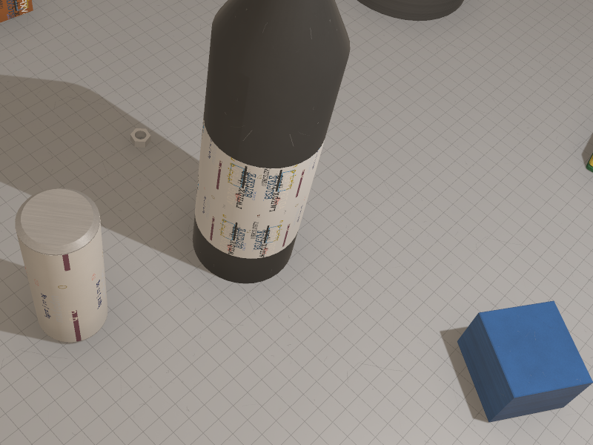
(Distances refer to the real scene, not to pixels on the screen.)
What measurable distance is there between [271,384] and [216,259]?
111mm

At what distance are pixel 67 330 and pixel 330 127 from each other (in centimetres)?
33.2

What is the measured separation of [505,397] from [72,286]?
1.074 feet

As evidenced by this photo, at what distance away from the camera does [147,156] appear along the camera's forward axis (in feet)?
2.291

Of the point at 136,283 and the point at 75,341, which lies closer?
the point at 75,341

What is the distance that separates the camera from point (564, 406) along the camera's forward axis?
2.021 feet

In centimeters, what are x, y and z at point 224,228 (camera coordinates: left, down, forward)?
(5.5, 0.4, 57.9)

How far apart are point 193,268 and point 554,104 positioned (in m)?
0.449

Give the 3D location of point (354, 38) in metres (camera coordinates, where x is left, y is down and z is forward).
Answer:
(-0.065, -0.204, 0.840)

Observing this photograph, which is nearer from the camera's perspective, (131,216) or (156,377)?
(156,377)

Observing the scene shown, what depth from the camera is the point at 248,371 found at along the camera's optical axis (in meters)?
0.594

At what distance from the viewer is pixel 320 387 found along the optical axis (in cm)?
59.6

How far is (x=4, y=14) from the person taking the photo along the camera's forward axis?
76.1cm

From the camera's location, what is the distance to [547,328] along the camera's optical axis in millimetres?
598

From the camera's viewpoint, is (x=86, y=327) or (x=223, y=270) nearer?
(x=86, y=327)

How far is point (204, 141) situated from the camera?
53.6 cm

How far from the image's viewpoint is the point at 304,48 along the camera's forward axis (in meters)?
0.442

